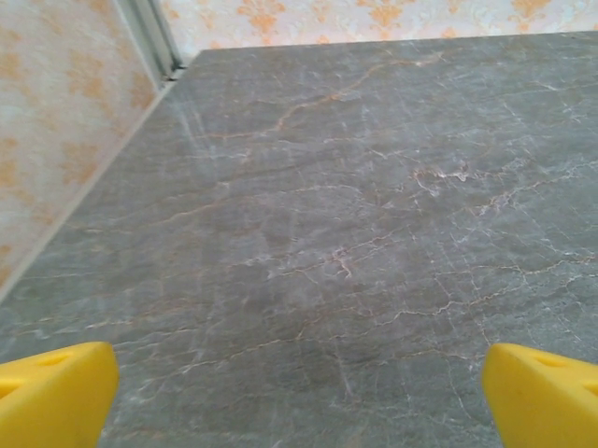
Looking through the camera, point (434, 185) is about 25.7 cm away.
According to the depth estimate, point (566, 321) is 18.4 cm from the camera.
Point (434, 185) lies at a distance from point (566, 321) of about 11.3 cm.
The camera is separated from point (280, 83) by 38.1 cm.
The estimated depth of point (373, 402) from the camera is 17.4 cm.
